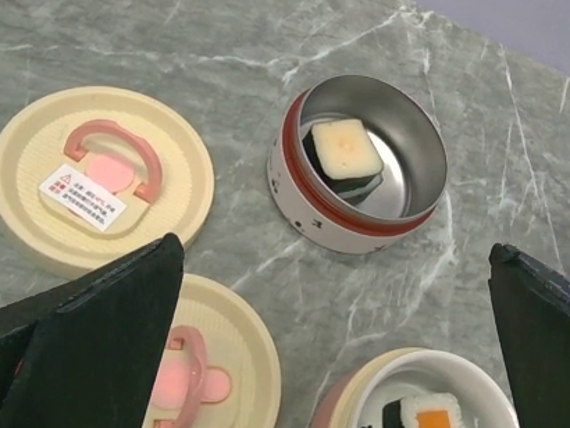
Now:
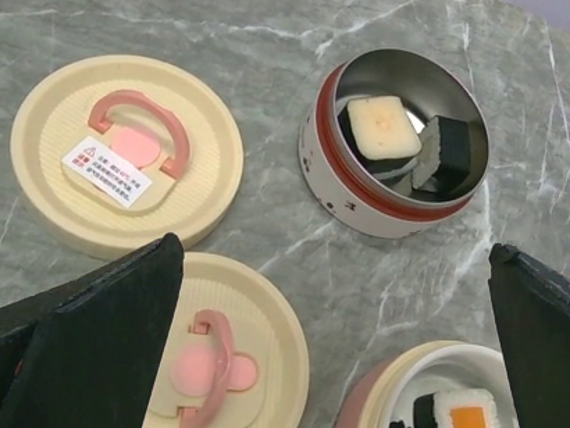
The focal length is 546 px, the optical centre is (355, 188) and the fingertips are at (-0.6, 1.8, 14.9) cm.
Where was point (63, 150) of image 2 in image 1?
[40, 178]
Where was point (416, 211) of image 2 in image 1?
[380, 227]
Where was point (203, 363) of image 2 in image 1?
[178, 377]
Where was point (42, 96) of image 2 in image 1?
[19, 127]
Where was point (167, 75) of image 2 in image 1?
[140, 105]
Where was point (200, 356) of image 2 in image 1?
[174, 370]
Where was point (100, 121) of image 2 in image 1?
[76, 149]
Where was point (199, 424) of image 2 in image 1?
out of view
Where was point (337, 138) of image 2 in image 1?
[302, 160]
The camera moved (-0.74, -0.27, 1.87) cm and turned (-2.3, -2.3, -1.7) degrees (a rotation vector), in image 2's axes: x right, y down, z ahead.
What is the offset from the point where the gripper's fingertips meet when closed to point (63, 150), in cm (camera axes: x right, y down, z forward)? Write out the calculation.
Same point in image 1: (40, 178)
Lens distortion: small
Corrected for the turn = (40, 178) rotated by (2.3, 2.3, 1.7) degrees = (69, 148)
Disparity in x = 69 − 63 = 6 px, too small to triangulate
Estimated depth ≈ 27.4 cm
Right of the camera = (x − centre x) × depth ÷ focal length = (63 − 355) × 27.4 ÷ 546 = -14.7 cm
Down from the camera = (y − centre y) × depth ÷ focal length = (150 − 188) × 27.4 ÷ 546 = -1.9 cm
Offset = (right, down, depth) − fingertips = (-14.7, -1.9, 27.4) − (-0.6, 1.8, 14.9) = (-14.1, -3.7, 12.5) cm
Between the fingers? no
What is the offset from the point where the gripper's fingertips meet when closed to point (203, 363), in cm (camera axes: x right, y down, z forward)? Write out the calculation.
Same point in image 1: (178, 377)
Lens distortion: small
Corrected for the turn = (178, 377) rotated by (2.3, 2.3, 1.7) degrees = (199, 346)
Disparity in y = 346 − 363 = -17 px
Pixels from centre = 346 − 188 = 158 px
Depth = (focal length × move down − pixels from centre × move ahead) ÷ disparity = (546 × (-0.27) − 158 × 1.87) ÷ (-17) = (-147.42 − 295.46) ÷ (-17) = -442.88 ÷ (-17) = 26.1 cm
Right of the camera = (x − centre x) × depth ÷ focal length = (203 − 355) × 26.1 ÷ 546 = -7.3 cm
Down from the camera = (y − centre y) × depth ÷ focal length = (363 − 188) × 26.1 ÷ 546 = 8.4 cm
Offset = (right, down, depth) − fingertips = (-7.3, 8.4, 26.1) − (-0.6, 1.8, 14.9) = (-6.7, 6.6, 11.2) cm
Between the fingers? no
